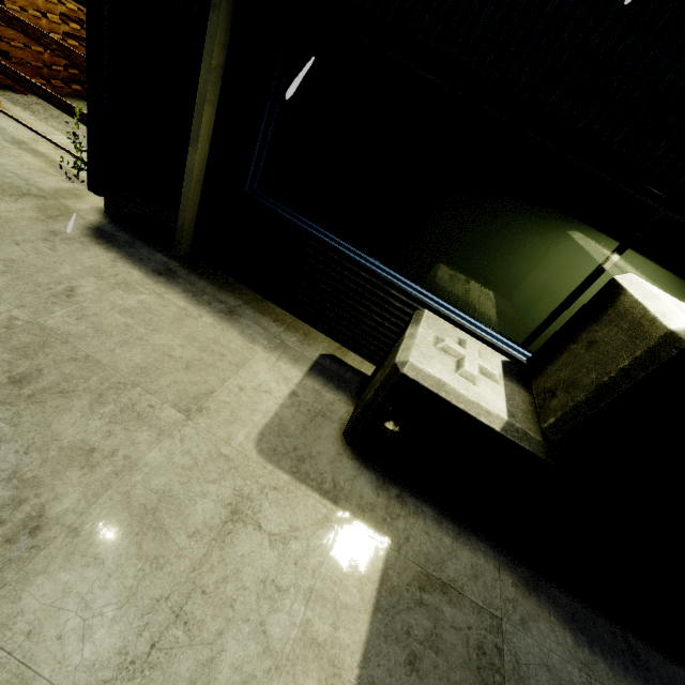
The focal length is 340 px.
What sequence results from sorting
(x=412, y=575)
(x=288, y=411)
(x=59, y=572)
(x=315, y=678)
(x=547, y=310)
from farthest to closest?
(x=547, y=310) → (x=288, y=411) → (x=412, y=575) → (x=315, y=678) → (x=59, y=572)

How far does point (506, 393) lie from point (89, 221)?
4.23 metres

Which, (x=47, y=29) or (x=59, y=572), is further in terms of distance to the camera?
(x=47, y=29)

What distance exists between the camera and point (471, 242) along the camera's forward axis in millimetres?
2967

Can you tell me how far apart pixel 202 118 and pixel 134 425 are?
2.57m

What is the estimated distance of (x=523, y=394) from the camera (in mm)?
2570

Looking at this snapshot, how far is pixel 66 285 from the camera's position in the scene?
2.78 meters

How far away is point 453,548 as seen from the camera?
2.50 m

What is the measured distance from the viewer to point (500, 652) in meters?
2.11

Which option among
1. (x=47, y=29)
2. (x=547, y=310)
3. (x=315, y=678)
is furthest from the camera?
(x=47, y=29)

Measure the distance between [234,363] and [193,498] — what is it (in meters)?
1.17

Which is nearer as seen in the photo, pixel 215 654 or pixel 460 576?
pixel 215 654

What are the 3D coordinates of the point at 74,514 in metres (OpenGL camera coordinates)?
(-1.35, -0.87, -1.73)

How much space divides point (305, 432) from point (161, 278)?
6.80 feet

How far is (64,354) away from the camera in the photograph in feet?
7.64

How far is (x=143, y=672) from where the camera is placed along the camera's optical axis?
1.44m

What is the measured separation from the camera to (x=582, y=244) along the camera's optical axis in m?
2.71

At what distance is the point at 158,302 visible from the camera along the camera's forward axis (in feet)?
10.1

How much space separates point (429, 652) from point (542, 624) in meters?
0.99

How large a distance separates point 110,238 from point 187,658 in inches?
139

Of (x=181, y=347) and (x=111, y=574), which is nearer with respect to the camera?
(x=111, y=574)

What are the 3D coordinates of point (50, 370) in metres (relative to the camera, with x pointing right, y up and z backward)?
(-1.88, -0.18, -2.21)

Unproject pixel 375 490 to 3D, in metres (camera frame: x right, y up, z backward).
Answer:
(0.25, -1.12, -2.58)
